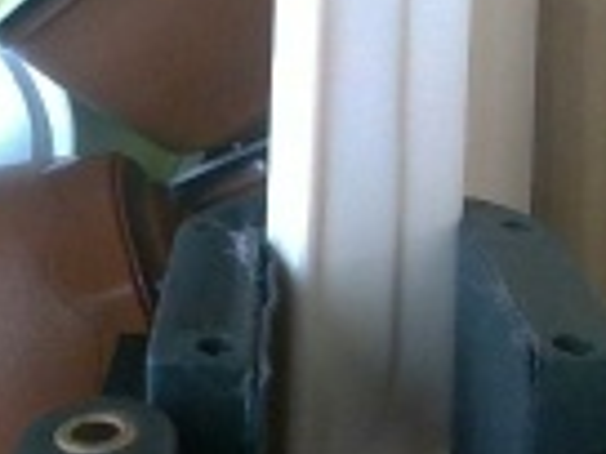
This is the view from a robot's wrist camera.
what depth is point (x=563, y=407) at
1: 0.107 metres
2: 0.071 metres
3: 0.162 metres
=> 2: 0.071 metres
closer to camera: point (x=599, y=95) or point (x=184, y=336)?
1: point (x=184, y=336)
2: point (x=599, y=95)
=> 1: point (x=184, y=336)
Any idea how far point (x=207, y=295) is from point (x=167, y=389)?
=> 0.011 metres.
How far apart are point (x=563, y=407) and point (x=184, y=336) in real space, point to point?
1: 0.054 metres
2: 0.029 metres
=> 2: 0.029 metres
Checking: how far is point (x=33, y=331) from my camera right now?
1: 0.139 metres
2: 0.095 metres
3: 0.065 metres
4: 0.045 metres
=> 2: 0.095 metres
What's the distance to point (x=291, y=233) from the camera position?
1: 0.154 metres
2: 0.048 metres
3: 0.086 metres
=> 3: 0.086 metres
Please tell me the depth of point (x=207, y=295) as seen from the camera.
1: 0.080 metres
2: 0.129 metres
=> 1: 0.080 metres
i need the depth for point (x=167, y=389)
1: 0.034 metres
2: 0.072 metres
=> 2: 0.072 metres
